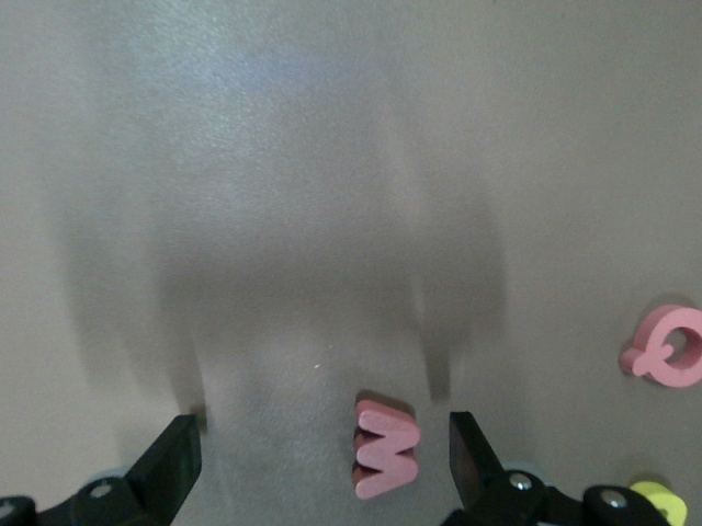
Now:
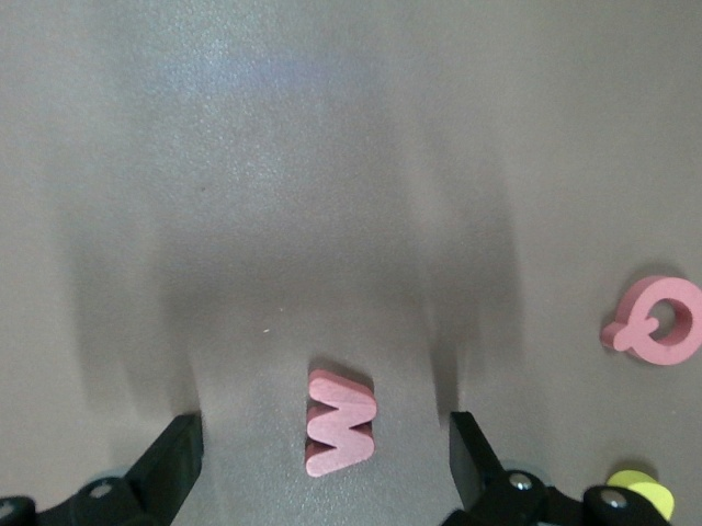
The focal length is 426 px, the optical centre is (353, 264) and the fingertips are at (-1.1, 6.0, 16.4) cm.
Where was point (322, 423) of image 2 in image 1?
[370, 450]
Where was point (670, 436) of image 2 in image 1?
[683, 450]
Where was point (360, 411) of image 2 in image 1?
[405, 438]
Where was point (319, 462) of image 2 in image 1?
[368, 486]
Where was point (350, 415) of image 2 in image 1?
[396, 442]
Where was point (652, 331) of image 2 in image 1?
[667, 357]
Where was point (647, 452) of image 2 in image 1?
[662, 464]
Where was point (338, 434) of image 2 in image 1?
[385, 459]
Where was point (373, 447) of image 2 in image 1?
[417, 470]
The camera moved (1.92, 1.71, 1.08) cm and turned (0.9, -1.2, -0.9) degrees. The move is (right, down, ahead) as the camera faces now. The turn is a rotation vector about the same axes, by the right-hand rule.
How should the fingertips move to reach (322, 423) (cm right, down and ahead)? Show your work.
Same point in image 1: (370, 450)
Lens distortion: small
Without the rotation = (370, 450) rotated by (-0.9, 1.2, 0.9) degrees = (376, 459)
Parallax in x = 376 − 322 = 54 px
Pixels from centre = 376 − 353 = 23 px
Depth = (focal length × move right − pixels from centre × move ahead) / parallax = (426 × 1.92 − 23 × 1.08) / 54 = (817.92 − 24.84) / 54 = 793.08 / 54 = 14.7 cm
Right of the camera = (x − centre x) × depth / focal length = (322 − 353) × 14.7 / 426 = -1.1 cm
Down from the camera = (y − centre y) × depth / focal length = (423 − 264) × 14.7 / 426 = 5.5 cm
Offset = (right, down, depth) − fingertips = (-1.1, 5.5, 14.7) − (-1.1, 6.0, 16.4) = (0.0, -0.5, -1.7) cm
Between the fingers? yes
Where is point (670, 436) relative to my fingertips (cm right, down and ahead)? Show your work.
Same point in image 1: (683, 450)
Lens distortion: small
Without the rotation = (683, 450) rotated by (-0.9, 1.2, 0.9) degrees = (697, 467)
Parallax in y = 467 − 436 = 31 px
Pixels from centre = 467 − 264 = 203 px
Depth = (focal length × move down − pixels from centre × move ahead) / parallax = (426 × 1.71 − 203 × 1.08) / 31 = (728.46 − 219.24) / 31 = 509.22 / 31 = 16.4 cm
Right of the camera ≈ 12.4 cm
Down from the camera ≈ 6.7 cm
Offset = (right, down, depth) − fingertips = (12.4, 6.7, 16.4) − (-1.1, 6.0, 16.4) = (13.5, 0.7, 0.0) cm
Between the fingers? no
